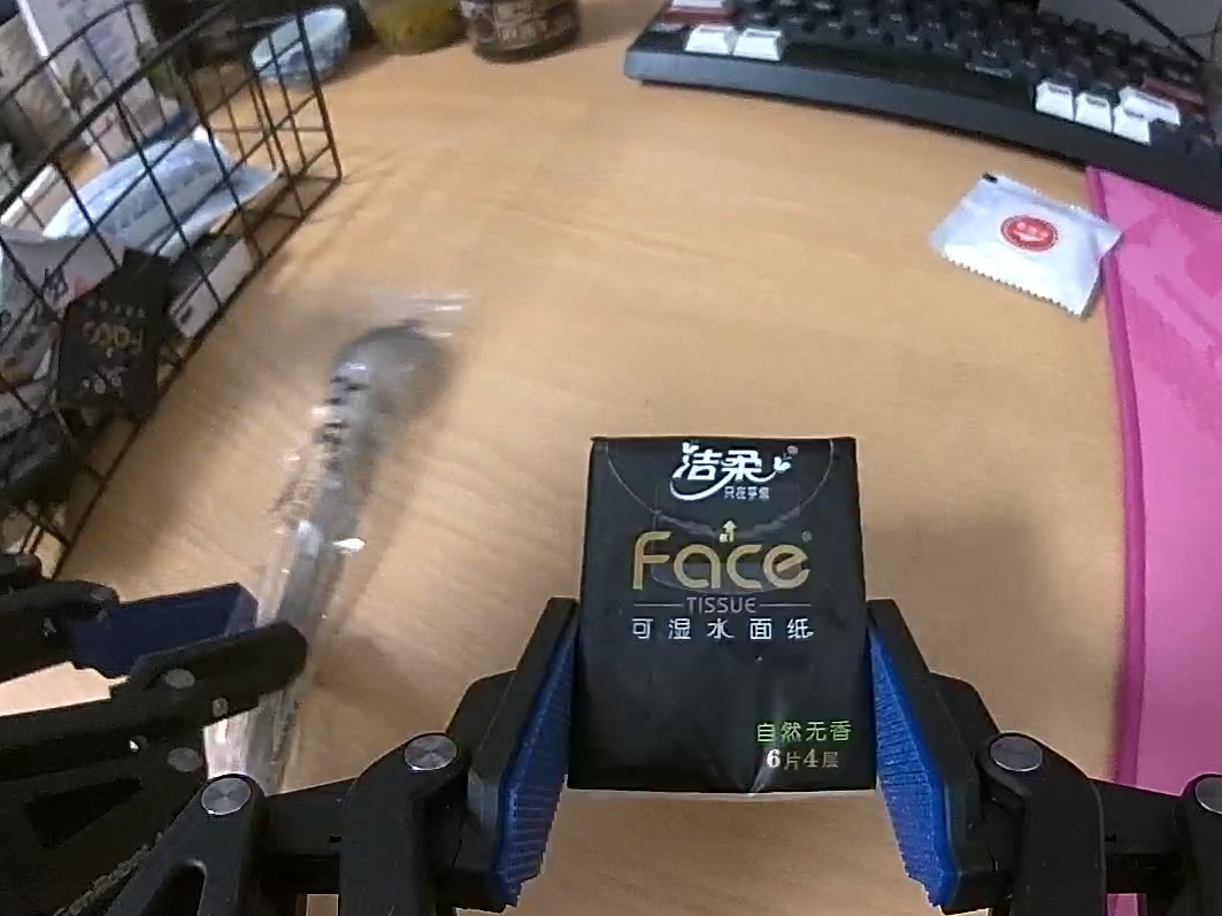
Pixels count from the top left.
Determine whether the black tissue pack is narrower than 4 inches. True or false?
True
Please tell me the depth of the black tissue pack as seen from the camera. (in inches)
4.3
